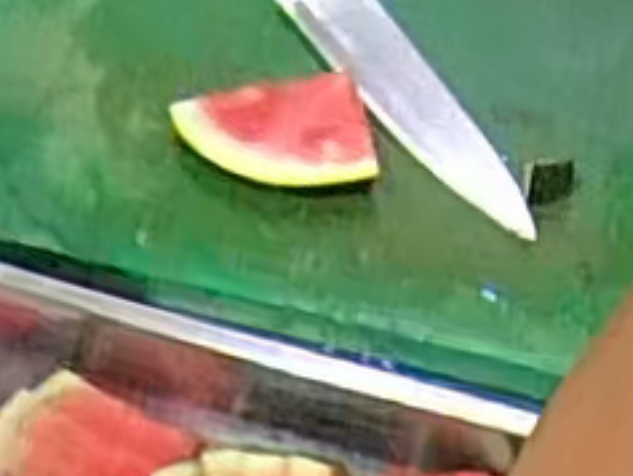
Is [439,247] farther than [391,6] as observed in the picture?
No

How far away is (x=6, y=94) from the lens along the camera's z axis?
2.700 ft

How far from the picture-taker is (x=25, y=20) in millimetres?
858

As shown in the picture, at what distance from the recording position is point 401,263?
29.54 inches

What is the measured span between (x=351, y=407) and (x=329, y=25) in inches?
9.51

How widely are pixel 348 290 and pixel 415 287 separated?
0.101ft

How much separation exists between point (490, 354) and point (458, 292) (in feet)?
0.127

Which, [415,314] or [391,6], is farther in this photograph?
[391,6]

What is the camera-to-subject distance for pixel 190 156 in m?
0.778

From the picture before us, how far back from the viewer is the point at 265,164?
29.92 inches

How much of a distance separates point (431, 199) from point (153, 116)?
146 millimetres

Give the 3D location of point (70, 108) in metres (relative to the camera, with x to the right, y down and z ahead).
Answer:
(-0.123, -0.065, 0.813)

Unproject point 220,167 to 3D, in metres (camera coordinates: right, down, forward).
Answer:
(-0.046, -0.034, 0.770)

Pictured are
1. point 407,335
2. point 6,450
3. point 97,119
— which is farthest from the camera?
point 97,119

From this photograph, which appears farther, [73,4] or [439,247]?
[73,4]

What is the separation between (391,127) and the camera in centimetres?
79.0

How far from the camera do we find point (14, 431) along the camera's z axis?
25.58 inches

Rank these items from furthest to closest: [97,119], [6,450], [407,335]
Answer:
[97,119]
[407,335]
[6,450]

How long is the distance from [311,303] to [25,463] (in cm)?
15.5

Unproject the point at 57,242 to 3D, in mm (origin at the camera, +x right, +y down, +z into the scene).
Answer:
(-121, 2, 761)

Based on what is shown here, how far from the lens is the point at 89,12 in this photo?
2.790ft

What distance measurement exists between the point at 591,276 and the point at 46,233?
0.257 m

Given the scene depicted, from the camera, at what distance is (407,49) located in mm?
817
